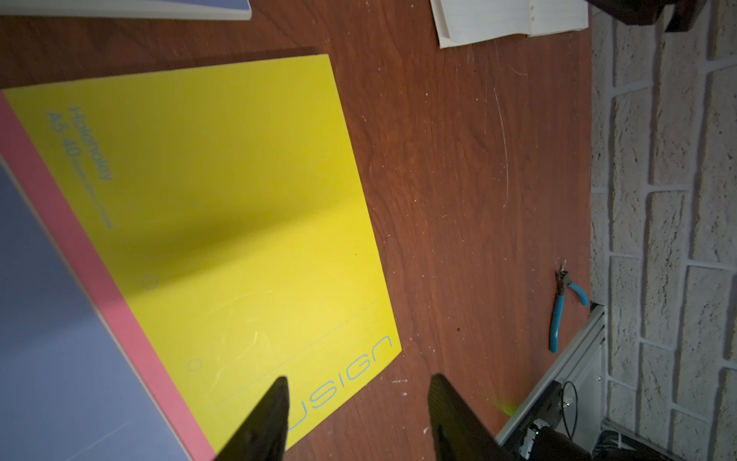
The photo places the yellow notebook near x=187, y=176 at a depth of 0.129 m.
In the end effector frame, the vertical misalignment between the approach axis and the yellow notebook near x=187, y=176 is 0.054 m up.
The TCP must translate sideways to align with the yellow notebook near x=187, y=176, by 0.089 m to the left.
